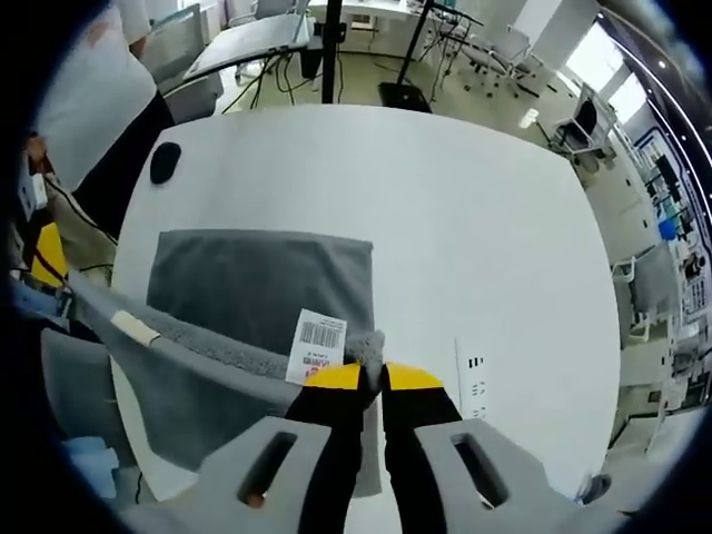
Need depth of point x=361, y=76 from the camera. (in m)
1.568m.
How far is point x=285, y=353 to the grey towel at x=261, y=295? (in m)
0.076m.
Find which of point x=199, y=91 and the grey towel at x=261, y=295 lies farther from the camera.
Point x=199, y=91.
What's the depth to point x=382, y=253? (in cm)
31.0cm.
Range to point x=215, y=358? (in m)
0.115m.
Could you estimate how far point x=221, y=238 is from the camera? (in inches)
11.0in.
